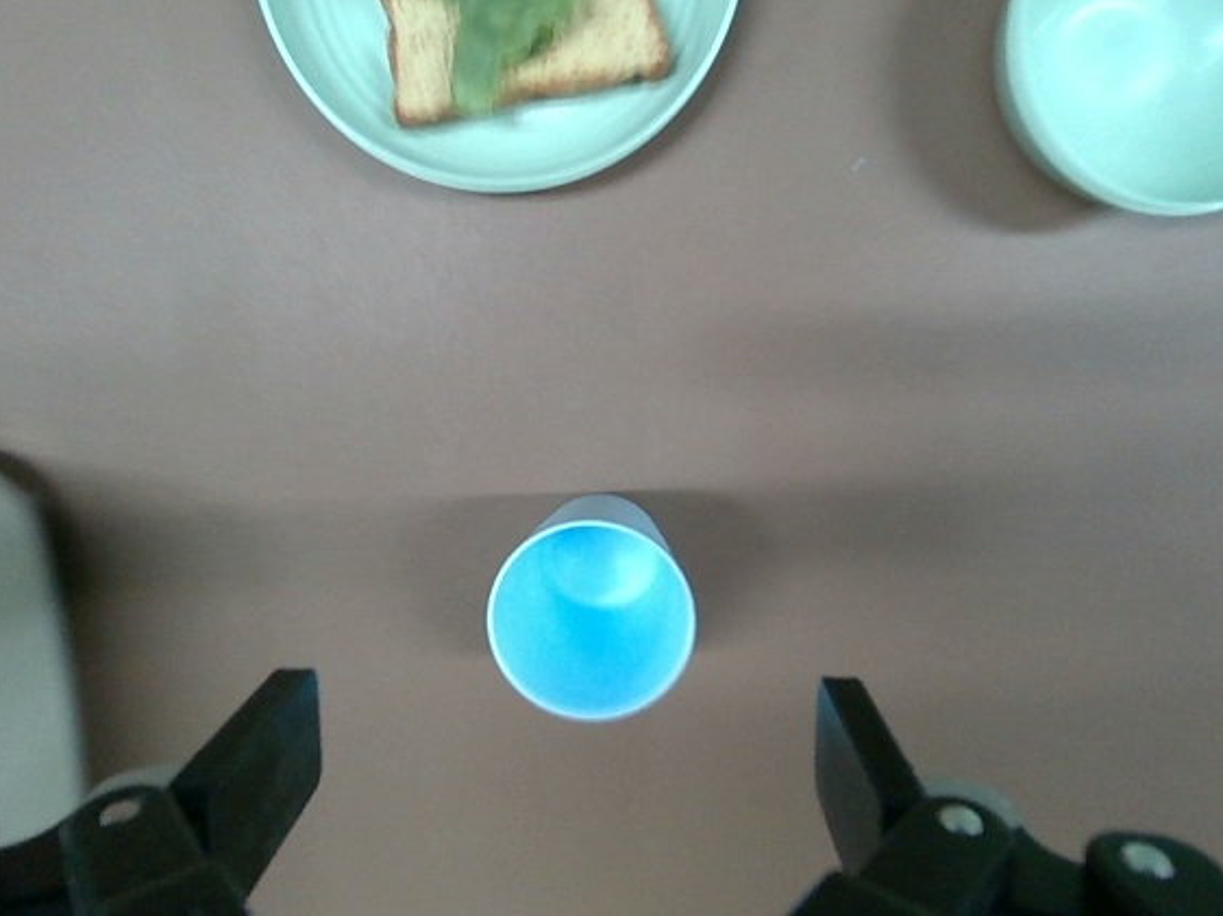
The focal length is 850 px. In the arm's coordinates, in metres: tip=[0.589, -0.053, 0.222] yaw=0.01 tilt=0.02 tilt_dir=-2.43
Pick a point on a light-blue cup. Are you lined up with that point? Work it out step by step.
Light-blue cup: pixel (588, 621)
Going straight down, the gripper lands at: (605, 511)
Gap right in the picture ≈ -0.011 m
Gap up in the picture ≈ -0.059 m
Picture right, in the arm's axes = (cos(yaw), sin(yaw)) = (cos(0.01), sin(0.01)) = (1.000, 0.010)
Picture up, in the arm's axes = (-sin(yaw), cos(yaw)) = (-0.010, 1.000)
Move = gap right × picture right + gap up × picture up = -0.011 × (1.000, 0.010) + (-0.059) × (-0.010, 1.000) = (-0.010, -0.059) m
New position = tip + move = (0.589, -0.053) + (-0.010, -0.059) = (0.579, -0.112) m
Length of the move = √((-0.010)² + (-0.059)²) = 0.060 m
Lined up (within 0.02 m)? 0.060 ≥ 0.02, so no
